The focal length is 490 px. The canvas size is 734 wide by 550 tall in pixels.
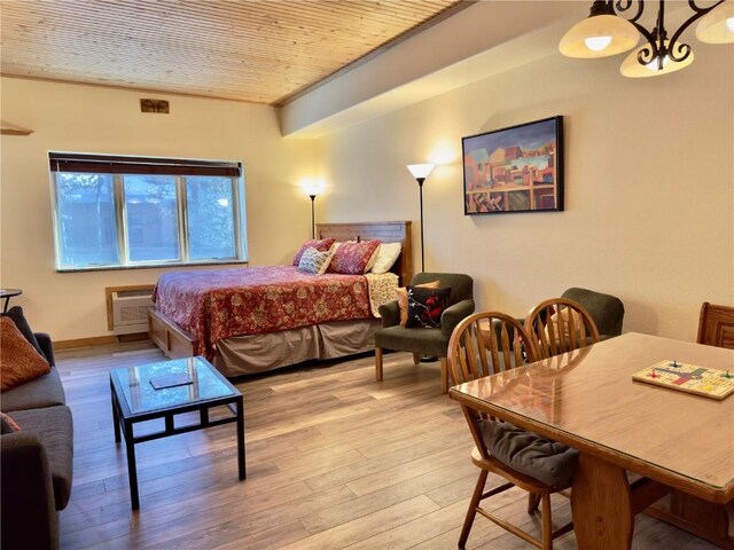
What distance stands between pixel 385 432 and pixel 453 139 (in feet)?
8.55

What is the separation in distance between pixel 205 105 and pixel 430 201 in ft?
10.0

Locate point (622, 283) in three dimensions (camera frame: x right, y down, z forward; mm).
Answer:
(1608, 54, 3092)

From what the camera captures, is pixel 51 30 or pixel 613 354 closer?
pixel 613 354

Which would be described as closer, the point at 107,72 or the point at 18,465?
the point at 18,465

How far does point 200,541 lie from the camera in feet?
6.34

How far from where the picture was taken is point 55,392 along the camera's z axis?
8.05ft

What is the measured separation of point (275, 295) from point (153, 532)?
219 centimetres

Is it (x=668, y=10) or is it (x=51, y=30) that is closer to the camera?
(x=668, y=10)

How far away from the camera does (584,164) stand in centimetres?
326

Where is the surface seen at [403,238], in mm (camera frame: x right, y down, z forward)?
(355, -355, 4820)

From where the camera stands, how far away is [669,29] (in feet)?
9.00

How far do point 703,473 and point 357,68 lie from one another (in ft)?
14.3

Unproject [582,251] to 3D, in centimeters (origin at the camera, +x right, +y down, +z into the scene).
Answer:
(146, -16, 332)

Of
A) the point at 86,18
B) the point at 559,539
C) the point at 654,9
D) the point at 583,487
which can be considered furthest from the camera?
the point at 86,18

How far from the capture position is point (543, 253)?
359 centimetres

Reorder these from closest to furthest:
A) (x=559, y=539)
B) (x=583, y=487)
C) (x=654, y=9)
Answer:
1. (x=583, y=487)
2. (x=559, y=539)
3. (x=654, y=9)

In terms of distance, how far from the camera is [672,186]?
279 cm

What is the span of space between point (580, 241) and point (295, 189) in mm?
4071

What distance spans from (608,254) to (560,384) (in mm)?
1866

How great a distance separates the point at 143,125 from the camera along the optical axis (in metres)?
5.46

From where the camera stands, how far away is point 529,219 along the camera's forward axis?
366 cm

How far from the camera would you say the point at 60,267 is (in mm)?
5199
